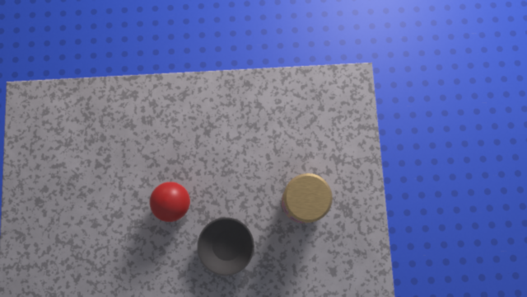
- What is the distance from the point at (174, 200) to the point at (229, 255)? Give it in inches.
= 5.4
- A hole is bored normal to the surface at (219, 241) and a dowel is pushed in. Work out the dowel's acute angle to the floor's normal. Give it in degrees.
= 0
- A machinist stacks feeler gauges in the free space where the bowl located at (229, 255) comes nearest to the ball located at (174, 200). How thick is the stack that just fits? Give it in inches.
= 1.5
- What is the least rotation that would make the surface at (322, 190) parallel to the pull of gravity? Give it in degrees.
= 89
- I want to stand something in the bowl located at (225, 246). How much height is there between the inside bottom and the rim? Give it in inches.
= 1.0
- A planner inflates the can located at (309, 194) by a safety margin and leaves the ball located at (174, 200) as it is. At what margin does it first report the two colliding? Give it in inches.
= 6.1
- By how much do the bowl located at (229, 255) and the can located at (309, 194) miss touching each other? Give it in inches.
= 2.6
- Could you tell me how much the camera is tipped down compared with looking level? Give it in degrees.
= 80
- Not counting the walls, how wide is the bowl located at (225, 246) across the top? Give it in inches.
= 3.5
